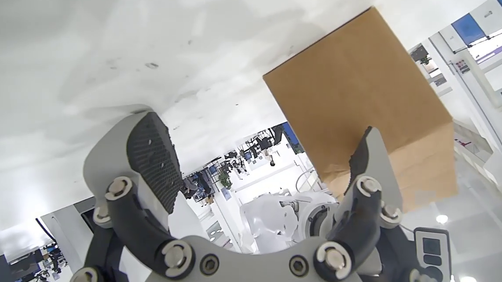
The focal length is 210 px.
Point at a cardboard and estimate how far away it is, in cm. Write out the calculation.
Position in the image: (357, 80)
Opposite edges: (313, 163), (431, 89)
Size in the image = sqrt((431 - 313)**2 + (163 - 89)**2) = 139 px
Actual size ~ 7.9 cm
Distance = focal length * actual size / size in the image = 210 * 7.9 / 139 = 11.9 cm
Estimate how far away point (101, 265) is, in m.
0.070
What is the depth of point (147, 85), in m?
0.077
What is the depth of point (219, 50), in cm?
8.3
